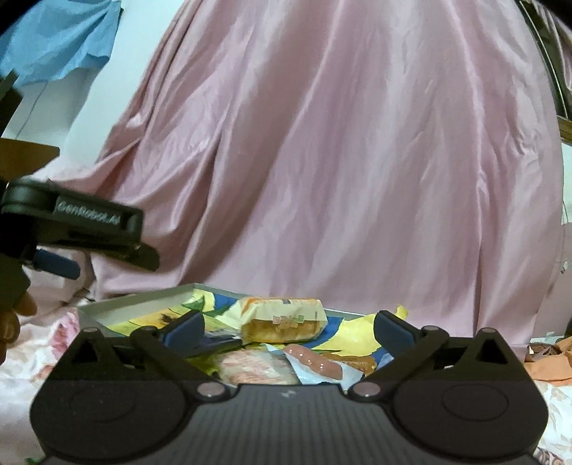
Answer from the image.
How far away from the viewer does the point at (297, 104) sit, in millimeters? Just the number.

541

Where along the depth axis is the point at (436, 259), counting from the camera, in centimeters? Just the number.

44.9

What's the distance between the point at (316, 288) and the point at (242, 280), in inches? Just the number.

6.1

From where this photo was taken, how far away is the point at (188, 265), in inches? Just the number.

19.1

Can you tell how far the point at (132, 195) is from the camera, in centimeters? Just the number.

49.6

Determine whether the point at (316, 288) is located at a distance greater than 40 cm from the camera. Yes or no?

yes

